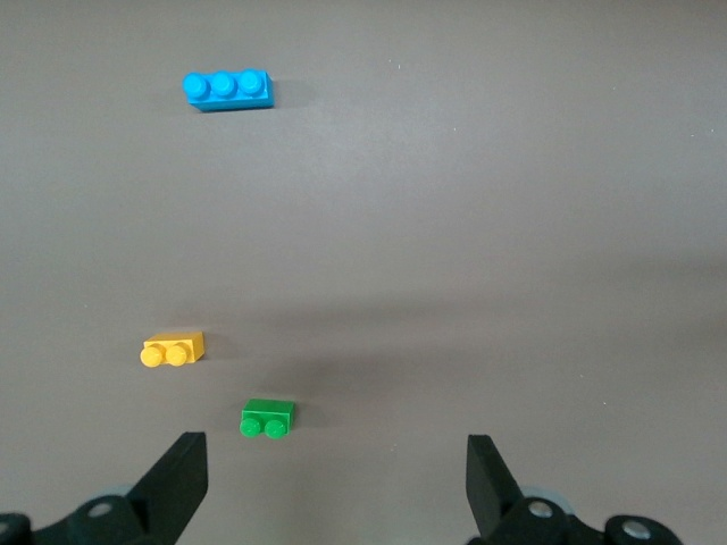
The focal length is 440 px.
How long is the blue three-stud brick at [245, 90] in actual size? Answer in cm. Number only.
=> 9.7
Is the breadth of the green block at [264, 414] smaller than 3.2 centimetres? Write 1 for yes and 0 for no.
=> 0
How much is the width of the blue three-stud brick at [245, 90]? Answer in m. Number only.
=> 0.043
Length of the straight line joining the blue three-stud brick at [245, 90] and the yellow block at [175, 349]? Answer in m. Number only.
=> 0.324
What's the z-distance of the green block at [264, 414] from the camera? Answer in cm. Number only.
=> 57.3
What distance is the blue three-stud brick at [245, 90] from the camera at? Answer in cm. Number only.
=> 50.6
